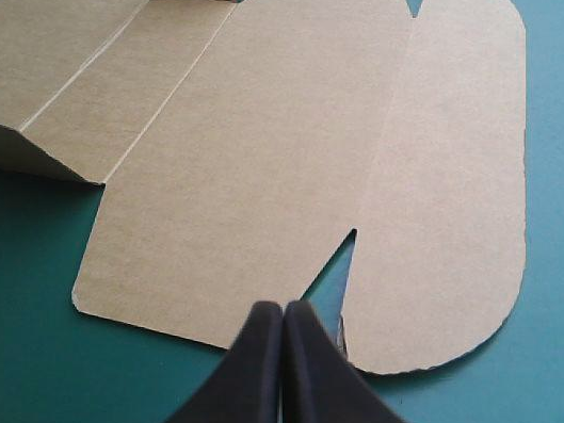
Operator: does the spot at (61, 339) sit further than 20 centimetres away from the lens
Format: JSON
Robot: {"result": true}
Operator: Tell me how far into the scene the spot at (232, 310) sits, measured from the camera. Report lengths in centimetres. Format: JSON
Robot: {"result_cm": 29.9}
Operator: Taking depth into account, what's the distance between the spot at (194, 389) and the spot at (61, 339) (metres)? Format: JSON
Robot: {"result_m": 0.082}
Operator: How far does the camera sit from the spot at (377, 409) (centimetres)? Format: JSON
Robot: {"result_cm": 7.8}
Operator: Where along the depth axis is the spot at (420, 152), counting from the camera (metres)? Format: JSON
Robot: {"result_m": 0.382}
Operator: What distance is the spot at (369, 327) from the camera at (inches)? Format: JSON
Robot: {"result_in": 11.4}
